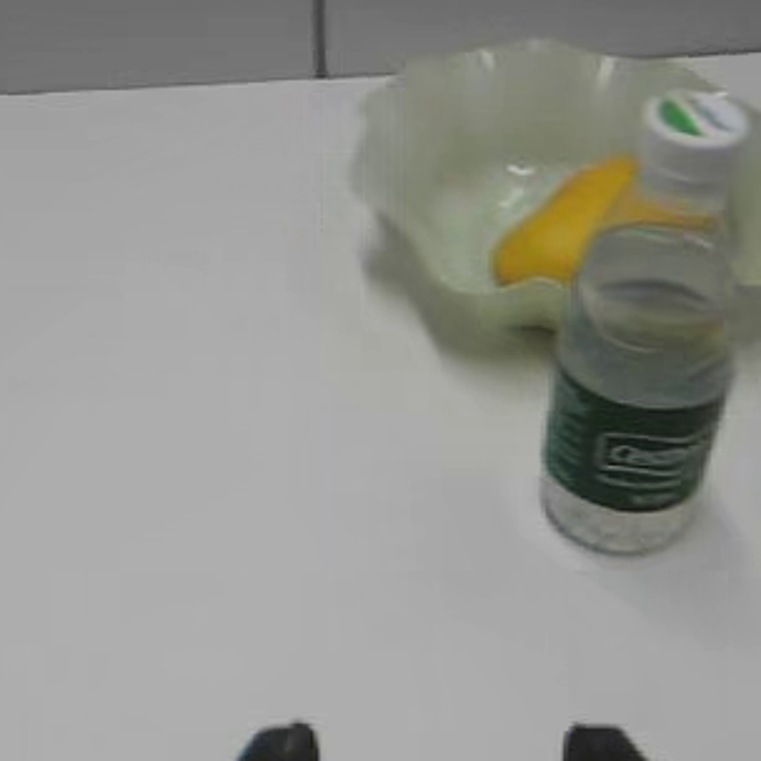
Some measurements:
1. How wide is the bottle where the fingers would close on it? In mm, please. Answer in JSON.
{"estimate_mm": 50}
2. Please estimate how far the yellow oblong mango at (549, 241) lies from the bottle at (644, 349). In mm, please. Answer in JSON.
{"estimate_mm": 151}
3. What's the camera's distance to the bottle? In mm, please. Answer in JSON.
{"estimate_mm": 398}
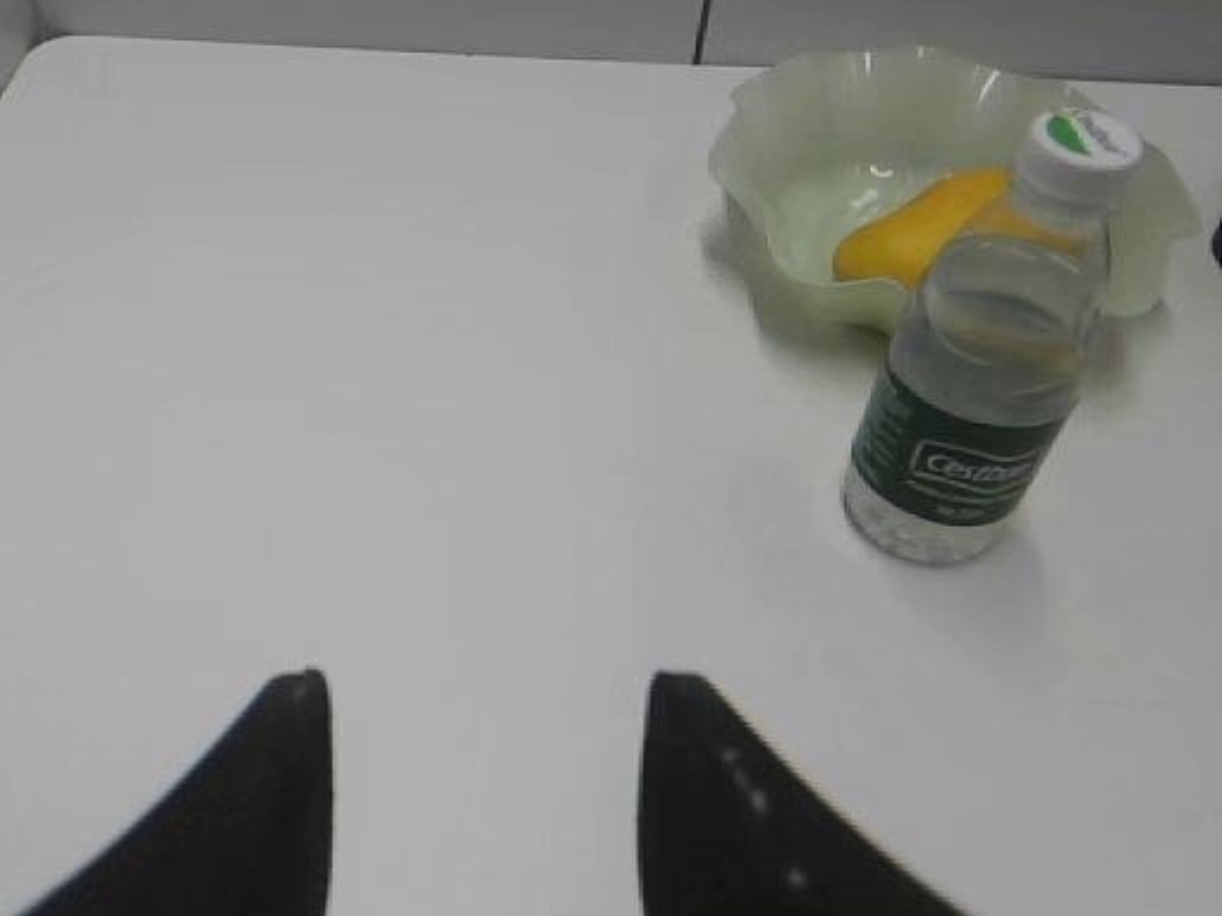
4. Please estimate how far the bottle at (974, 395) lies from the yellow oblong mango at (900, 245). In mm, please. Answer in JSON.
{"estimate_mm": 147}
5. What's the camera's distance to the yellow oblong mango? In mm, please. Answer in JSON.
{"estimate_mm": 513}
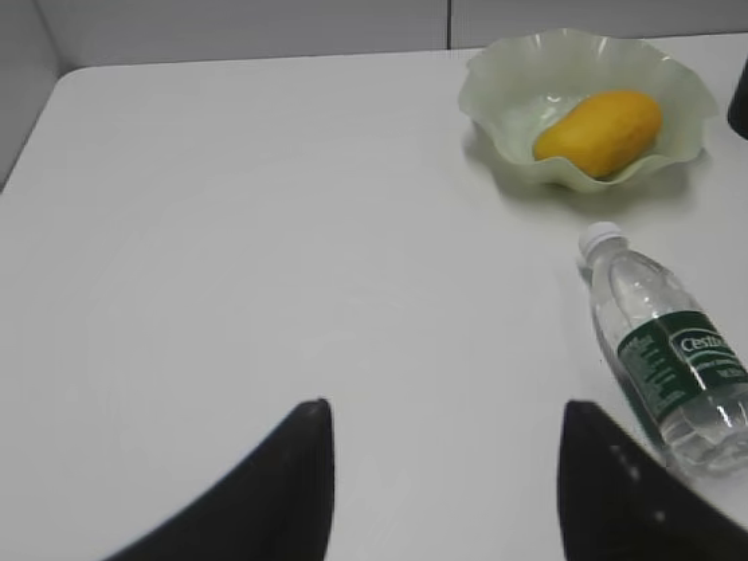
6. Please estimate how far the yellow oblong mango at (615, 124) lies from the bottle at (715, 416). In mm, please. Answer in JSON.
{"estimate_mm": 264}
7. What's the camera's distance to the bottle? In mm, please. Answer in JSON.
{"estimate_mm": 351}
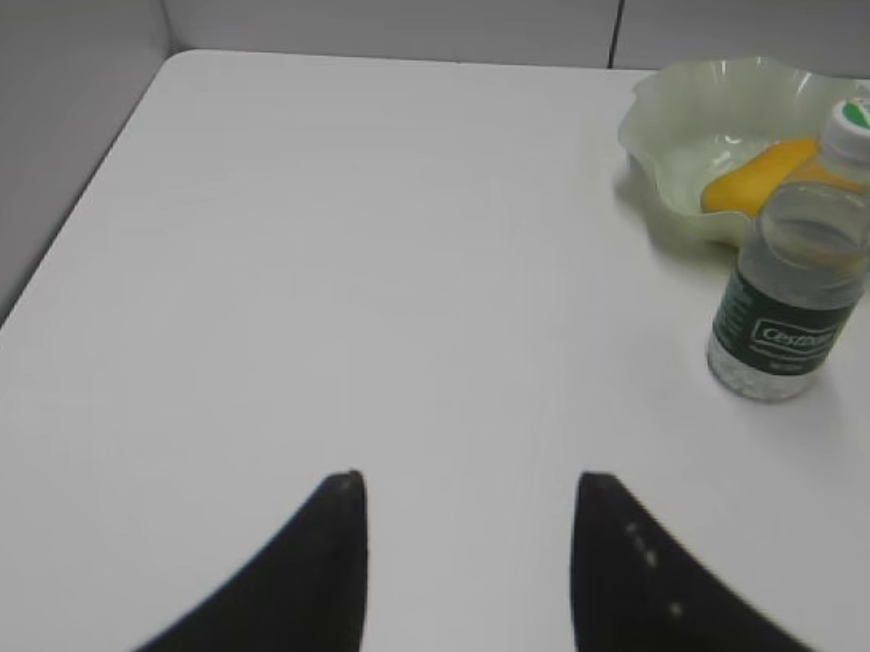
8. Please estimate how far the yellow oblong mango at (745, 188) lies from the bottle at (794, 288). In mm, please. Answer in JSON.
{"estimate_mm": 148}
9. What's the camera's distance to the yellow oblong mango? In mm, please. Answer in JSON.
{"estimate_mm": 513}
